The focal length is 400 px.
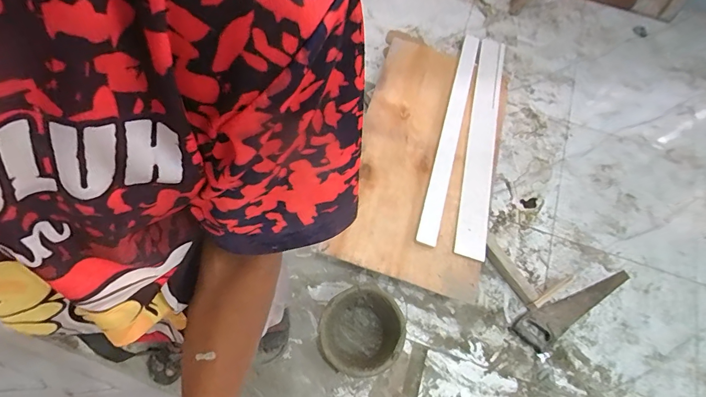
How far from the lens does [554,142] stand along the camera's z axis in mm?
1489

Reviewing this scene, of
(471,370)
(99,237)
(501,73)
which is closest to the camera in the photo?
(99,237)

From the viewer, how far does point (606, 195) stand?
4.655ft

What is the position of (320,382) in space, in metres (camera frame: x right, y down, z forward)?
(-0.095, 0.542, 1.163)

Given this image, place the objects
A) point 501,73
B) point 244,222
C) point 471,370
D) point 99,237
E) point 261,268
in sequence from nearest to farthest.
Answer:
1. point 99,237
2. point 244,222
3. point 261,268
4. point 471,370
5. point 501,73

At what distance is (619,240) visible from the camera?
137.6 centimetres

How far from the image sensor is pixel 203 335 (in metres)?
0.359

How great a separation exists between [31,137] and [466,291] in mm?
1174

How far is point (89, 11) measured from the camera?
0.138 meters

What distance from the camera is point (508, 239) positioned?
1.333 m

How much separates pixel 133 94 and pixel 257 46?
0.058 m

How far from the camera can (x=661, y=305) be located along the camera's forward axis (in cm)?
128.6

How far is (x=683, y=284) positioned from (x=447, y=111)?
0.969m

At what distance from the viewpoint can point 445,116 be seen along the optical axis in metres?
1.431

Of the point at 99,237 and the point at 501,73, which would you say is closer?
the point at 99,237

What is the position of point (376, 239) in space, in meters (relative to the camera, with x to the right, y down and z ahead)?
(0.071, 0.124, 1.197)

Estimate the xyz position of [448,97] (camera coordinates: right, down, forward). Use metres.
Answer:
(0.355, -0.379, 1.479)

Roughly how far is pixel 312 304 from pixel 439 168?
615 mm

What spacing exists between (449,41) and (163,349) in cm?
151.6

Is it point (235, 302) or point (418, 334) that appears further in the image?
point (418, 334)

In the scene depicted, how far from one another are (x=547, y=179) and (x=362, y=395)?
0.964 metres

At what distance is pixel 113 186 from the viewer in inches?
7.43

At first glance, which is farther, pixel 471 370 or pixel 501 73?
pixel 501 73
